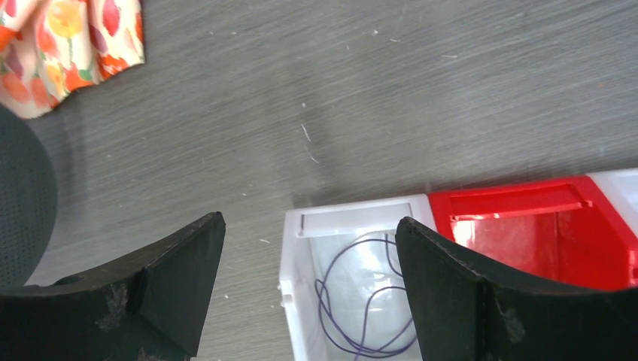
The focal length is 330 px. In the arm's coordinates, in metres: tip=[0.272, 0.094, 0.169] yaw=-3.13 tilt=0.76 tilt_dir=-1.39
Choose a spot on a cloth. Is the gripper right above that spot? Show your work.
Cloth: pixel (71, 40)
Where the gripper would land: (337, 183)
Error right in the image ≈ -0.223 m
Error up in the image ≈ 0.124 m
Image right, in the arm's axes = (cos(yaw), sin(yaw)) = (cos(-3.13), sin(-3.13)) = (-1.000, -0.012)
Image up, in the arm's axes = (-sin(yaw), cos(yaw)) = (0.012, -1.000)
Move = error right × image right + error up × image up = -0.223 × (-1.000, -0.012) + 0.124 × (0.012, -1.000) = (0.224, -0.121) m
New position = tip + move = (0.272, 0.094) + (0.224, -0.121) = (0.496, -0.027) m
Length of the move = √(0.224² + (-0.121)²) = 0.255 m
Lined up (within 0.02 m)? 0.255 ≥ 0.02, so no
